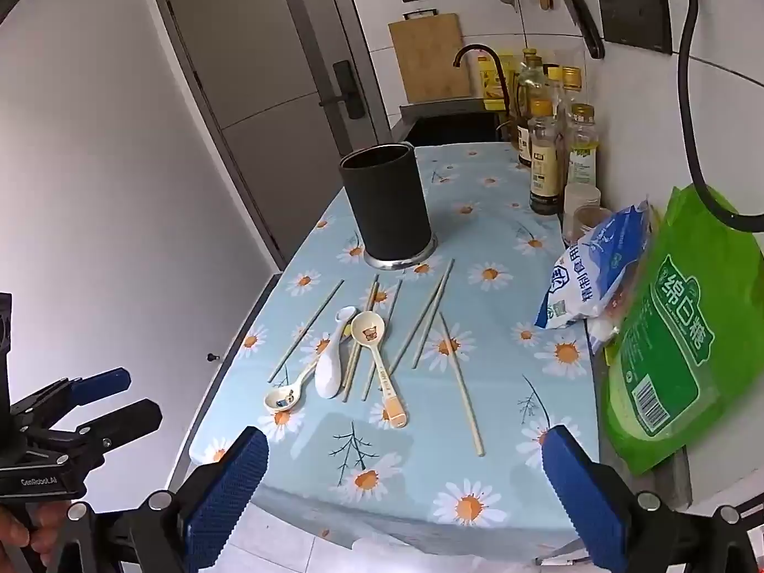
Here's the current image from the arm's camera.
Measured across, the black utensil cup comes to 0.103 metres.
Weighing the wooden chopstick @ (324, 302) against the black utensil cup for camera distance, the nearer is the black utensil cup.
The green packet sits 0.193 metres from the camera.
